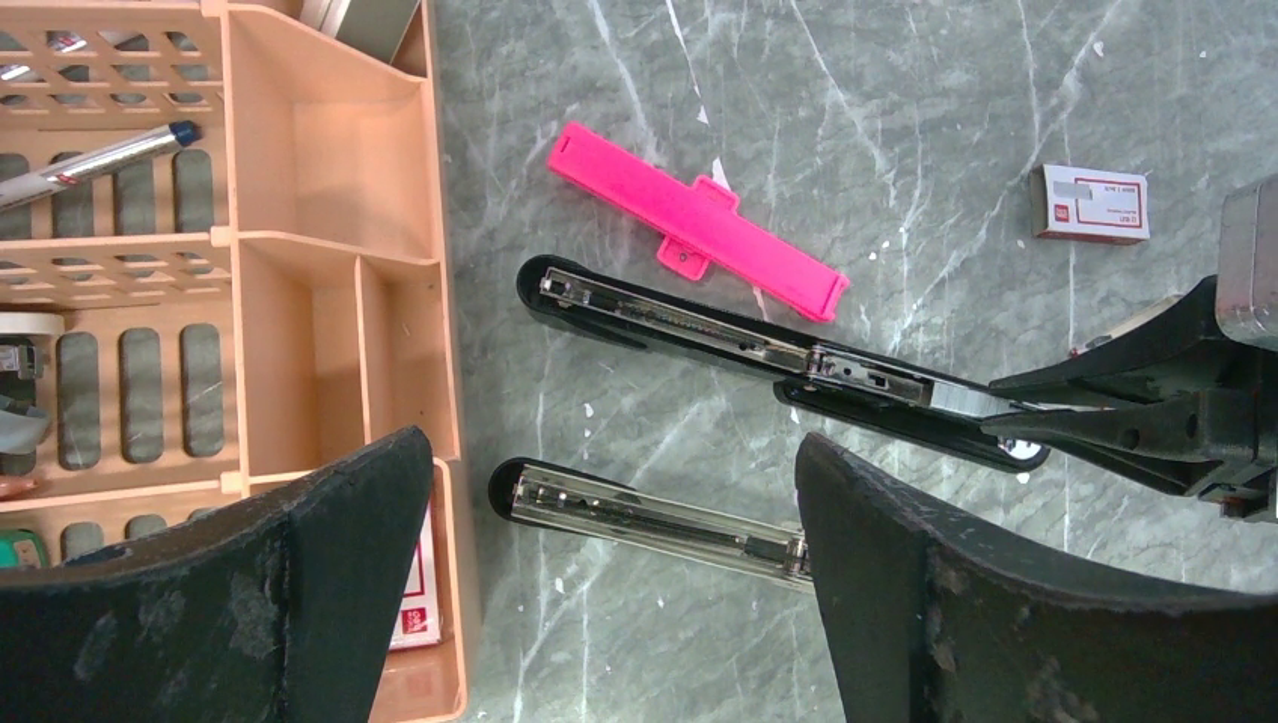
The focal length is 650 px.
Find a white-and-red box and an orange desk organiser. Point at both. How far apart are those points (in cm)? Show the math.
White-and-red box: pixel (1088, 204), depth ≈ 36.4 cm
Orange desk organiser: pixel (312, 274), depth ≈ 26.0 cm
Gap in the image plane ≈ 38.9 cm
Depth gap = 36.4 - 26.0 = 10.4 cm
Total distance = √(gap in the image plane² + depth gap²) = √(38.9² + 10.4²) = 40.3 cm
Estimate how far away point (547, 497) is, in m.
0.279
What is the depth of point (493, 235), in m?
0.315
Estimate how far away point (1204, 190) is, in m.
0.394
